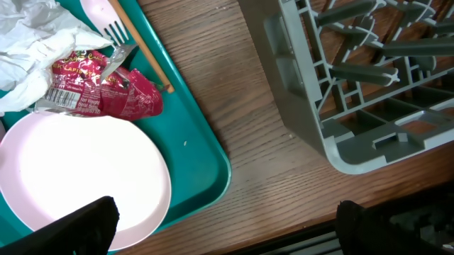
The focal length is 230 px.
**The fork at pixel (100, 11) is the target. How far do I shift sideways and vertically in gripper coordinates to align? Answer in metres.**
To line the gripper up with the fork at pixel (100, 11) in its own frame, it should move 0.120 m to the left and 0.076 m up.

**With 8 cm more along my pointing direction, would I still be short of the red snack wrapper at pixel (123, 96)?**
Yes.

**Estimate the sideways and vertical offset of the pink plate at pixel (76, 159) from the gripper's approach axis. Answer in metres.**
You'd move 0.176 m to the left and 0.078 m down.

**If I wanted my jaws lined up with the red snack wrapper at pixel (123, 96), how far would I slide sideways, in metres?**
Approximately 0.104 m to the left.

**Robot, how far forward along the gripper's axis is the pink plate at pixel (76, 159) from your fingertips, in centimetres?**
That'd be 15.1 cm.

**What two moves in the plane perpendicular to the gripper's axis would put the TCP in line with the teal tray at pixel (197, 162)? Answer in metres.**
Aligning the claw with the teal tray at pixel (197, 162) in the end effector's frame takes 0.035 m to the left and 0.085 m down.

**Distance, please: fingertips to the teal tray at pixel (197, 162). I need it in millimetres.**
approx 183 mm

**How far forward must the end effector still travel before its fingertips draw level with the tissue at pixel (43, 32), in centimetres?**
Around 13.5 cm forward.

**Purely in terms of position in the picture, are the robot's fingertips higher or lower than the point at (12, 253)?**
The robot's fingertips are higher in the picture.

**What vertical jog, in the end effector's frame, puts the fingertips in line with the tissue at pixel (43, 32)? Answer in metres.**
For the arm to point straight at the tissue at pixel (43, 32), its up/down shift in the end effector's frame is 0.060 m up.

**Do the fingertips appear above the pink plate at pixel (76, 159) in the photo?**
No.

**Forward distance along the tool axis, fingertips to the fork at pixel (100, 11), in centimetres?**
Close to 17.2 cm.

